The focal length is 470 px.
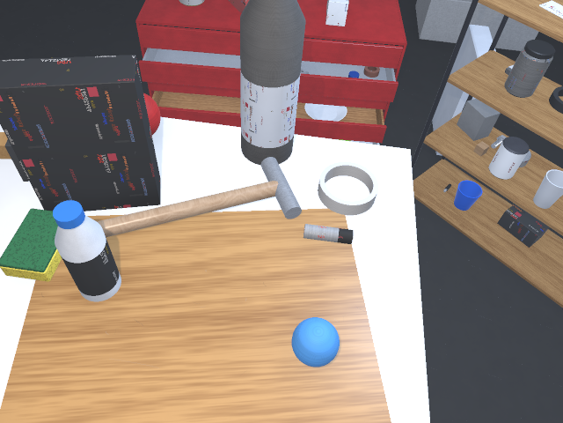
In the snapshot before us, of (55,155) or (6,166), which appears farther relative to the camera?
(6,166)

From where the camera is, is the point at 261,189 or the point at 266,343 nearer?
the point at 266,343

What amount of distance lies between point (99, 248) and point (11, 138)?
0.183 metres

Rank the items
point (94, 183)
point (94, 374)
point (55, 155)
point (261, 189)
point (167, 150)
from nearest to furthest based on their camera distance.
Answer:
point (94, 374) → point (55, 155) → point (94, 183) → point (261, 189) → point (167, 150)

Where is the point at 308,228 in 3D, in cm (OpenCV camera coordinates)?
(3.8, 2.5, 67.8)

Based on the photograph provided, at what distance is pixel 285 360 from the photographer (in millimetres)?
574

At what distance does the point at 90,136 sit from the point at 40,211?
147mm

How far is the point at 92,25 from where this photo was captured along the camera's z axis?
2254 millimetres

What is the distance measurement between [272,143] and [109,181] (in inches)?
9.85

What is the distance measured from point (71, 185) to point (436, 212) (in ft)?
4.179

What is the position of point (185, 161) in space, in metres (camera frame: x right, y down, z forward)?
(-0.159, -0.082, 0.781)

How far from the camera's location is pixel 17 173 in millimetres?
743

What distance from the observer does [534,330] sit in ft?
4.497

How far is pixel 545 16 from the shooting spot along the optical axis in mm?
1116

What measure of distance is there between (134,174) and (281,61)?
256 millimetres

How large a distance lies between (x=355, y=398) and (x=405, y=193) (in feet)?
1.134

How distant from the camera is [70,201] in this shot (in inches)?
20.37

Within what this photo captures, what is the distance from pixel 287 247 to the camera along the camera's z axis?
68.1cm

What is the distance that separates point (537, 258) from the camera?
1.524 meters

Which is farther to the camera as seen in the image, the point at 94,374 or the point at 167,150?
the point at 167,150

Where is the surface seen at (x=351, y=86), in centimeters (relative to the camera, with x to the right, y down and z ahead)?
(22.8, -40.6, 154.5)

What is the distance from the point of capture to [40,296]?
609 millimetres

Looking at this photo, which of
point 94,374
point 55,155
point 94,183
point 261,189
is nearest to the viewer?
point 94,374
